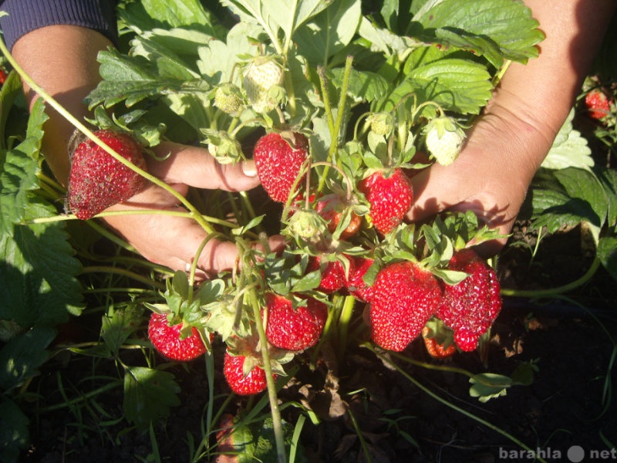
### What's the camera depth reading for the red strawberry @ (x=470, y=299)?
0.373 m

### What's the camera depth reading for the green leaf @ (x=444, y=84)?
0.417 m

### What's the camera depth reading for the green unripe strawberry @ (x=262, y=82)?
0.351 m

